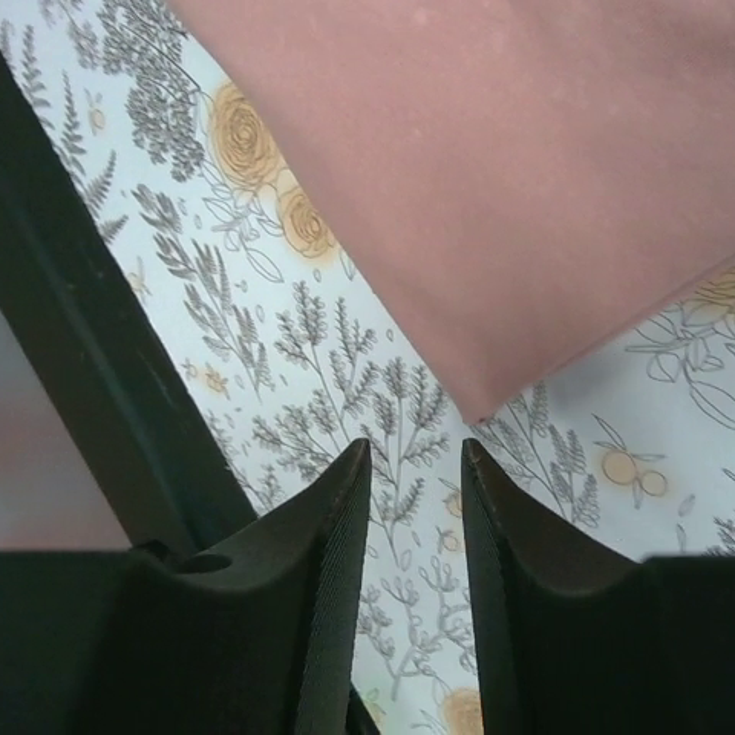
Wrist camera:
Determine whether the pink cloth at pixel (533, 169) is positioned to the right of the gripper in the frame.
yes

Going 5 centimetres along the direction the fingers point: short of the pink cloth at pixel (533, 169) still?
yes

